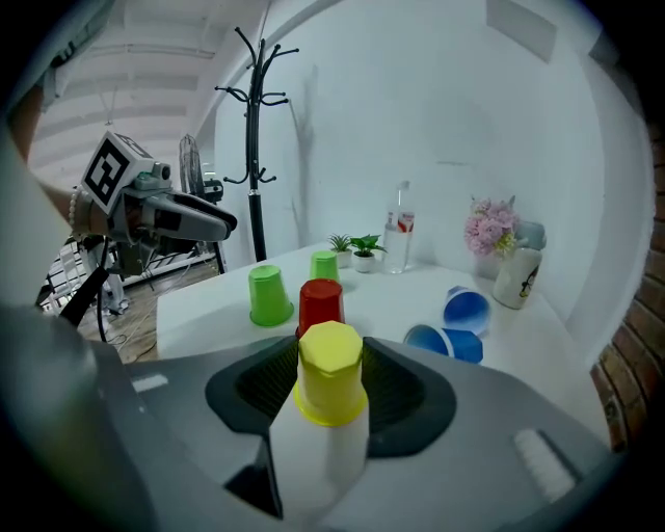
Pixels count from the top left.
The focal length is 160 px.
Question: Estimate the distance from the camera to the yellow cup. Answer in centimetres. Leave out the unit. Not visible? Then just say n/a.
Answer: 9.3

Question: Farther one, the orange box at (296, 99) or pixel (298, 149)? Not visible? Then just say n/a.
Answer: n/a

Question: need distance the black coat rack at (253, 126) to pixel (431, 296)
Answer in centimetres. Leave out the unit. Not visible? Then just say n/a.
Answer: 80.4

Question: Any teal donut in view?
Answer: no

